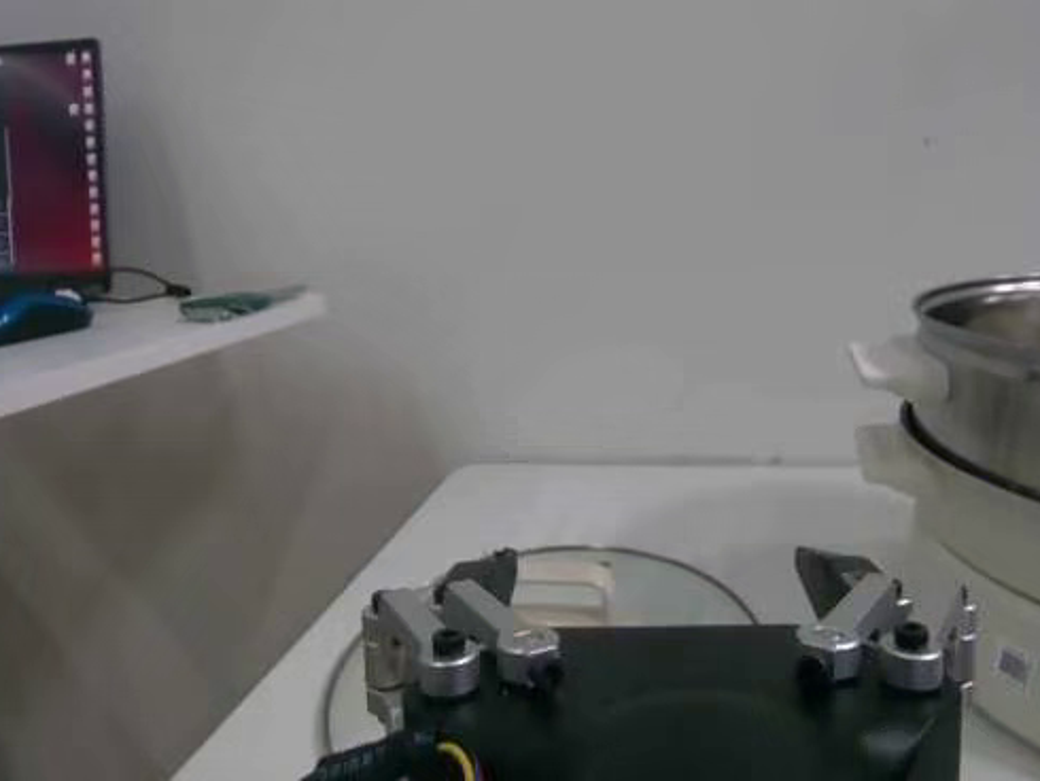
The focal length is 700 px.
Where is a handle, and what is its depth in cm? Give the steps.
Pixel: (900, 370)
Edges: (856, 369), (947, 369)
Apparent size = 947 - 856 = 91 px
Physical size ~ 4.7 cm
Distance = focal length * physical size / apparent size = 700 * 4.7 / 91 = 36.2 cm
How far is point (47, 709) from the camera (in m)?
1.030
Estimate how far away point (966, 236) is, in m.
0.662
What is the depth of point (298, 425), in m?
0.824
